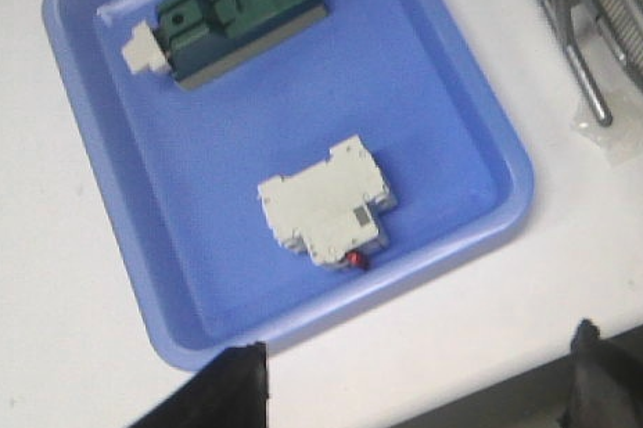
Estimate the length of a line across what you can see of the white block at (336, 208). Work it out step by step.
Real span ≈ 7.5 cm
Edge pixels: (276, 239), (387, 183)
Span in the image = √((387 − 276)² + (239 − 183)²) = 124 px
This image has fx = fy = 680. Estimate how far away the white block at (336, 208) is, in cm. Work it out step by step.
Distance from the camera = focal length × real span ÷ span in the image = 680 × 7.5 ÷ 124 = 41.1 cm
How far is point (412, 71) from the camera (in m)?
0.46
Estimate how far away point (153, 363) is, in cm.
45.1
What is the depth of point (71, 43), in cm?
48.7
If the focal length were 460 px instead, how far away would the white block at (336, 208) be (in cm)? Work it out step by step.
Distance from the camera = focal length × real span ÷ span in the image = 460 × 7.5 ÷ 124 = 27.8 cm
